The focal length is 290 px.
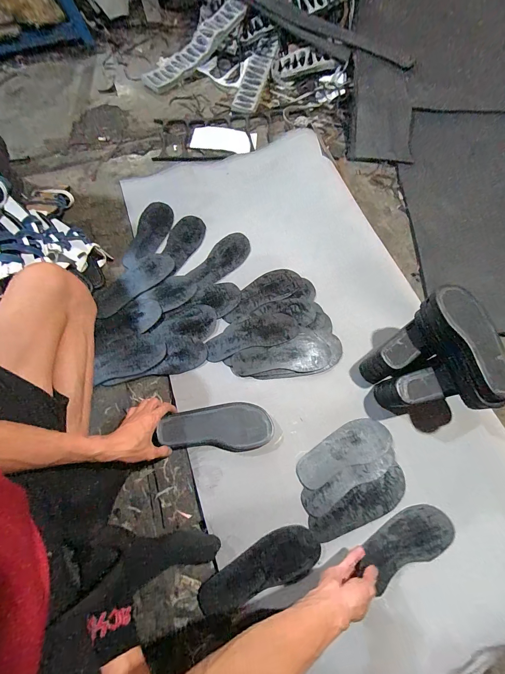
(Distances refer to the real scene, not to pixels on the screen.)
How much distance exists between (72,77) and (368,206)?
117.2cm

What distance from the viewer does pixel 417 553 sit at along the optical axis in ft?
1.979

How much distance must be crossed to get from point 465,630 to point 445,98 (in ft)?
5.382

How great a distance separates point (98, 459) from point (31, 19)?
55.75 inches

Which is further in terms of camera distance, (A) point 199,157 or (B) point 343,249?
(A) point 199,157

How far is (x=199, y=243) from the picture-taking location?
88.1 cm

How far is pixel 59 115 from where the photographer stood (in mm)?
1090

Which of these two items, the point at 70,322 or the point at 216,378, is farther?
the point at 216,378

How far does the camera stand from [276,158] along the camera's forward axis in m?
0.994

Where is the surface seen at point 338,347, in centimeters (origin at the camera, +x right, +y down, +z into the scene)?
(23.0, 2.7, 78.4)

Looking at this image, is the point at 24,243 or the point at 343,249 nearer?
the point at 24,243

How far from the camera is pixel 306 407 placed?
70.1 cm

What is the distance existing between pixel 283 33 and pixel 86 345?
5.233 feet

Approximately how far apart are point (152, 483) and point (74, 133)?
1224 mm

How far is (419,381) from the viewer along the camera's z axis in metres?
0.646

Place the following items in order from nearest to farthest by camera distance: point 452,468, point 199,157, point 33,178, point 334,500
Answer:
point 334,500 < point 452,468 < point 33,178 < point 199,157

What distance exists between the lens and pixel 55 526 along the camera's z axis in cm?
54.5

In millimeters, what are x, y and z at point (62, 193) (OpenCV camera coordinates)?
(-565, -424, 873)

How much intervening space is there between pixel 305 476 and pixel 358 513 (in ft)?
0.445

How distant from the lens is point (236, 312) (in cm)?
79.1

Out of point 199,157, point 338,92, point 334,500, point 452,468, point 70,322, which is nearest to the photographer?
point 70,322

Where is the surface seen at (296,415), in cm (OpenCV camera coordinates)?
(10.3, 18.4, 68.8)

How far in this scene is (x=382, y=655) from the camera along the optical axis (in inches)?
21.69
